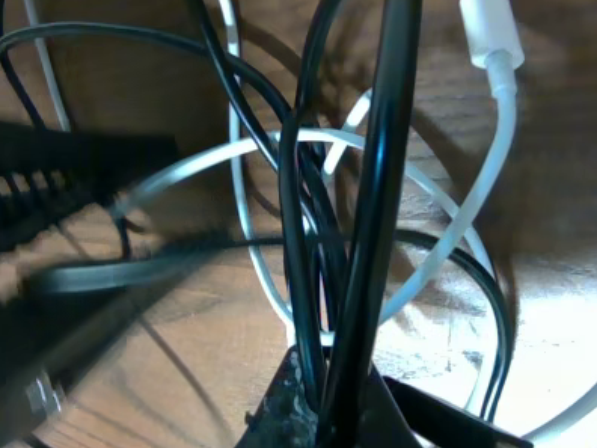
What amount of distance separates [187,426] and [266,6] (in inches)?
6.54

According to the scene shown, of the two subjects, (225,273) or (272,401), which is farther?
(225,273)

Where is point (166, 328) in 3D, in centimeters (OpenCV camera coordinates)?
(-5.2, 4.1, 19.6)

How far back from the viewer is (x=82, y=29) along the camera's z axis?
0.170 metres

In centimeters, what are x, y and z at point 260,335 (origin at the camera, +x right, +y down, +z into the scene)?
(-1.3, 3.8, 16.9)

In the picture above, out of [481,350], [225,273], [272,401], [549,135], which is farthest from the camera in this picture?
[225,273]

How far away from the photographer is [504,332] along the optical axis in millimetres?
118

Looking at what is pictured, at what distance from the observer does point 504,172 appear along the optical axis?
0.110 meters

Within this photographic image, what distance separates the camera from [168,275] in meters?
0.134

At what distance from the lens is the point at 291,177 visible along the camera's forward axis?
0.102m

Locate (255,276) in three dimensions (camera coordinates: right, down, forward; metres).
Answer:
(-0.014, 0.017, 0.162)

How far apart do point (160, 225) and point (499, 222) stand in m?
0.121

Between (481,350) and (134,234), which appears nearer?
(481,350)

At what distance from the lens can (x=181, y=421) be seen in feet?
0.682

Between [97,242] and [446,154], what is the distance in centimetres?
15.1

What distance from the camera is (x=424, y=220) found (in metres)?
0.124

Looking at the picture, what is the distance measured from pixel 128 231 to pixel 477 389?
0.451ft

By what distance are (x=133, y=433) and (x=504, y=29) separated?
0.227 m

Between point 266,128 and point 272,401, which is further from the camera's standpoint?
point 266,128

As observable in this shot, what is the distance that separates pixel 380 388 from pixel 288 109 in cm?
7.7

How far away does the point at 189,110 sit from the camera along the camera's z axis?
0.517 ft

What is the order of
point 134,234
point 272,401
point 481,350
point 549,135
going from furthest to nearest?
point 134,234
point 481,350
point 549,135
point 272,401

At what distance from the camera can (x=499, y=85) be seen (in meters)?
0.091
